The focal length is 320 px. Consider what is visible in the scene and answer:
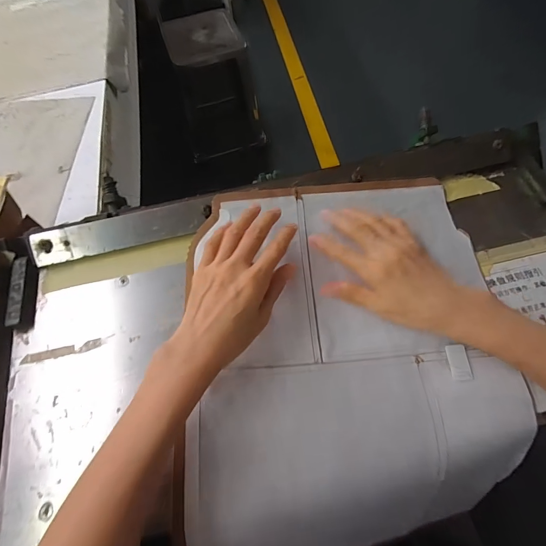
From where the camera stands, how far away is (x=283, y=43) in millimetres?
2085

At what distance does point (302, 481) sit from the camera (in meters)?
0.28

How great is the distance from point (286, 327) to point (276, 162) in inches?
66.11

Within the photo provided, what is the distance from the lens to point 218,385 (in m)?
0.30

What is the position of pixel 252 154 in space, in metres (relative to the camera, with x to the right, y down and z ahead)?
(-0.104, -0.594, 1.615)

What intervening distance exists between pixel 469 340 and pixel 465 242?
0.437 feet

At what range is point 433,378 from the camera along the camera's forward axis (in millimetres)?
306

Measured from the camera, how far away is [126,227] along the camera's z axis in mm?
378

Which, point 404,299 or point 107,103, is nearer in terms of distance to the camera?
point 404,299

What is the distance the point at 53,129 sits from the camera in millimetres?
649

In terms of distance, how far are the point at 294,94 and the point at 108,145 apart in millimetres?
1458

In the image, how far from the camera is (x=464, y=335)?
0.28m

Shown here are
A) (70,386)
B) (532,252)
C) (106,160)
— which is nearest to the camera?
(70,386)

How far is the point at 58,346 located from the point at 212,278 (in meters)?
0.19

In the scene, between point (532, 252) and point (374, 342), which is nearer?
point (374, 342)

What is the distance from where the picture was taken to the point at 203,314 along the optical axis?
0.27 m

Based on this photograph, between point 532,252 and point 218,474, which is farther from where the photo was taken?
point 532,252

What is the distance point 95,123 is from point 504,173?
71.0cm

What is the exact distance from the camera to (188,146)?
153.4 cm

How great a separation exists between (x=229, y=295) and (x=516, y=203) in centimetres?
37.0

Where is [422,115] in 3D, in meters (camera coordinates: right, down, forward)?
(0.184, -0.194, 0.399)

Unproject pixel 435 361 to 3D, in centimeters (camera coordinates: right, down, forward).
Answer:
(15.6, 8.6, 31.2)

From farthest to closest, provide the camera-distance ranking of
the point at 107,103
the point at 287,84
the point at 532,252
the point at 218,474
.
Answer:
the point at 287,84 → the point at 107,103 → the point at 532,252 → the point at 218,474
